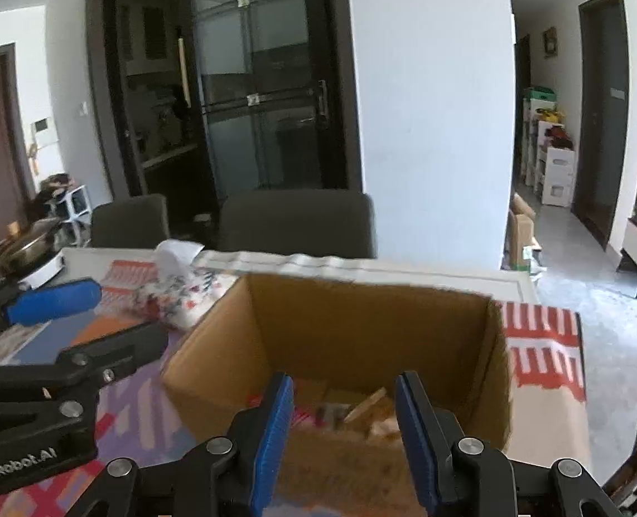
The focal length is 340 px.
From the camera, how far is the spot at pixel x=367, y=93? The spot at pixel x=367, y=93 is at a depth of 1188 millimetres.
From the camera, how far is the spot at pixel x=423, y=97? The spot at pixel x=423, y=97 is at a depth of 1132 millimetres.
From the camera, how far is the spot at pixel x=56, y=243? The spot at pixel x=56, y=243 is at a depth of 824 millimetres.
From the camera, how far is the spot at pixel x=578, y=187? The spot at pixel x=578, y=187 is at a depth of 2519 millimetres.
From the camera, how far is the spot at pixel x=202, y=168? The spot at pixel x=202, y=168 is at a depth of 1689 millimetres.
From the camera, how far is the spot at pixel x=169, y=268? The spot at pixel x=169, y=268 is at a depth of 542 millimetres.
